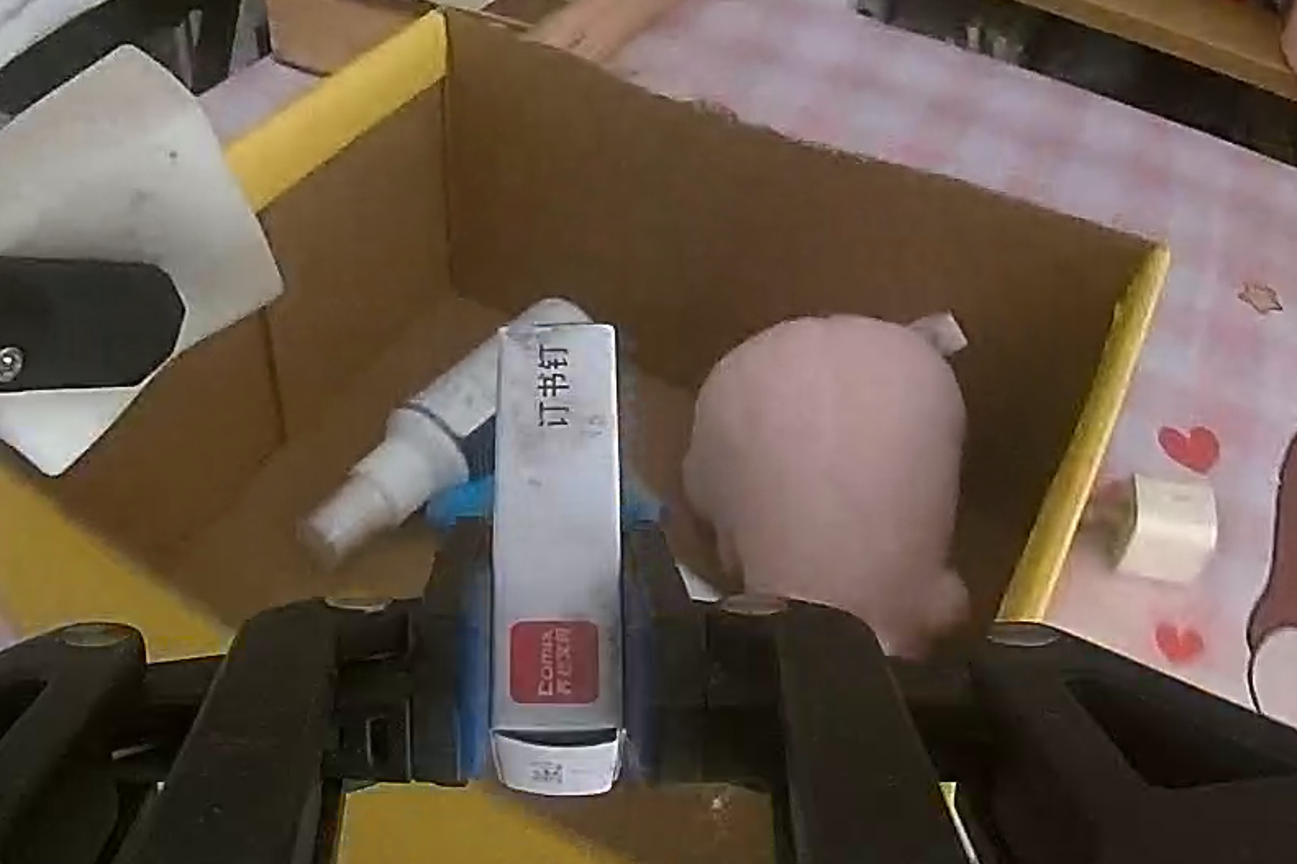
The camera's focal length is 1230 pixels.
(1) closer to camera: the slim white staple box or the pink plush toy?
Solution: the slim white staple box
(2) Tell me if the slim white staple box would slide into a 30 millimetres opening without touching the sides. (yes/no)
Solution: yes
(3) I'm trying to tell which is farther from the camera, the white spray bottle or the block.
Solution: the white spray bottle
